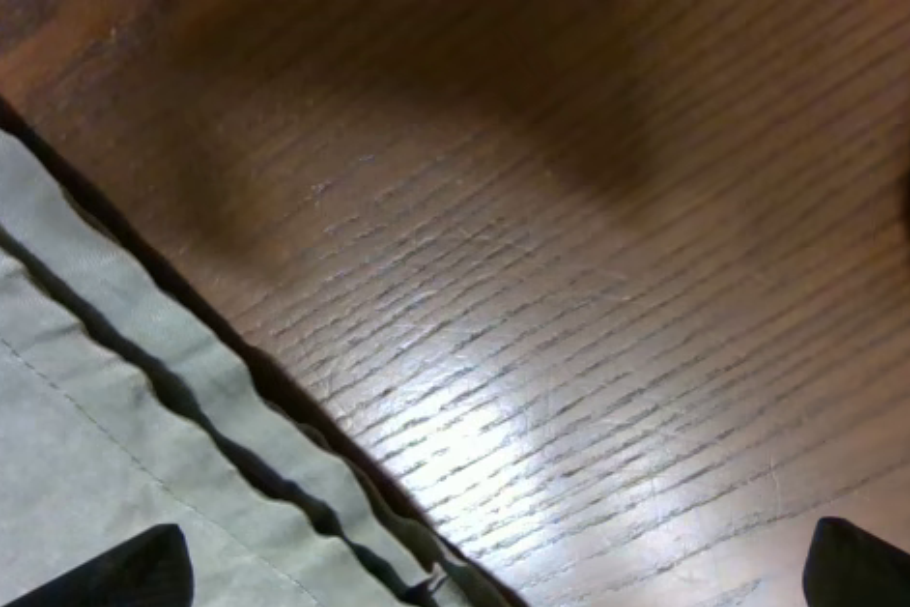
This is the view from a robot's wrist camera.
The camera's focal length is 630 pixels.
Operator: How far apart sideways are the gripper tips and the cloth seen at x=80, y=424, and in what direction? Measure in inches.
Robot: Left by 3.8 in
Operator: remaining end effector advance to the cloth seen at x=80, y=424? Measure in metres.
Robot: ~0.051 m
